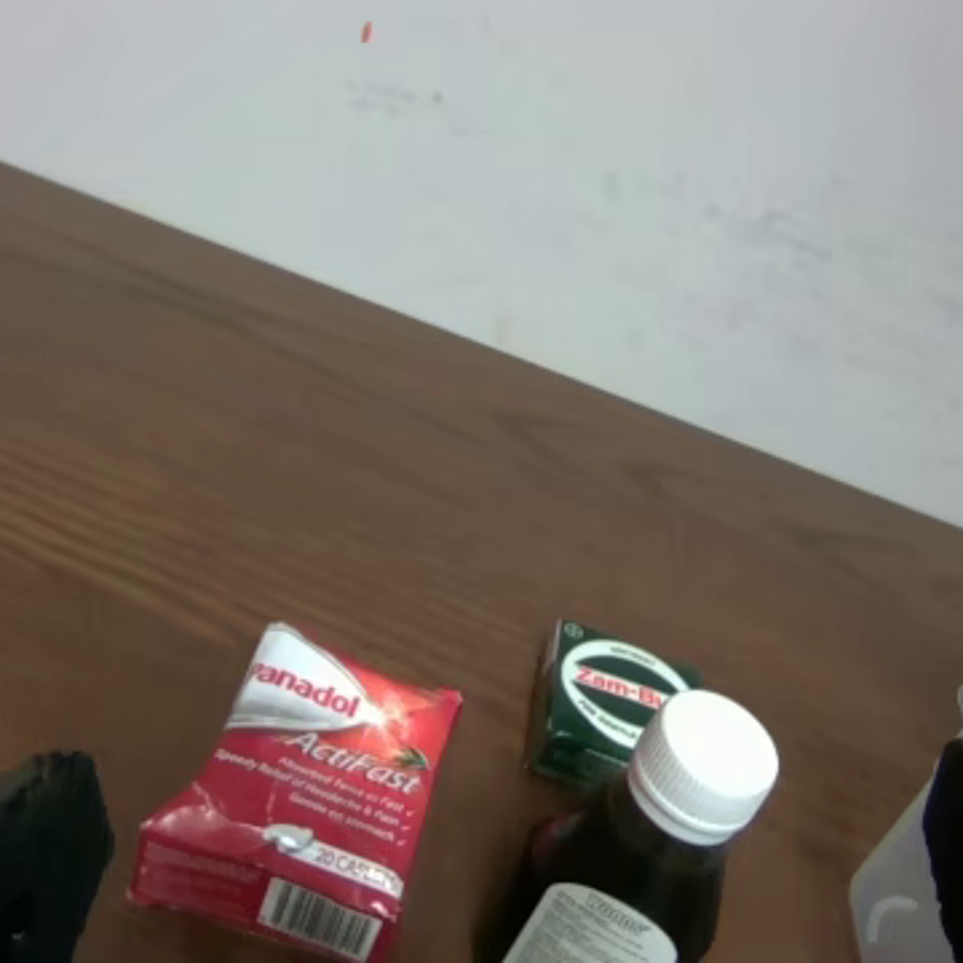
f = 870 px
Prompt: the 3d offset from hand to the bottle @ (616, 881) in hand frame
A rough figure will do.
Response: 3 cm to the right / 10 cm down / 7 cm forward

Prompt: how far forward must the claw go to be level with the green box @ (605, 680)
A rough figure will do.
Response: 20 cm

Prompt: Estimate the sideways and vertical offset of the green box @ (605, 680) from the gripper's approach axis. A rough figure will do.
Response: 4 cm to the right / 14 cm down

